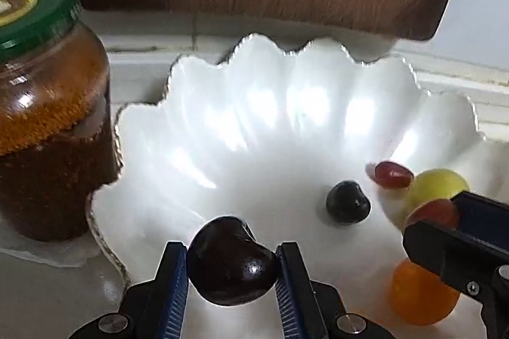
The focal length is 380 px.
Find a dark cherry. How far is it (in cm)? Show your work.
Location: (233, 262)
Edge pixels: (197, 233), (260, 297)
Size in the image = sqrt((260 - 197)**2 + (297 - 233)**2) = 90 px
Physical size ~ 2.8 cm
Depth = focal length * physical size / size in the image = 380 * 2.8 / 90 = 11.8 cm
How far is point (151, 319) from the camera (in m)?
0.082
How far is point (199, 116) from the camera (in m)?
0.252
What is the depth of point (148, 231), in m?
0.196
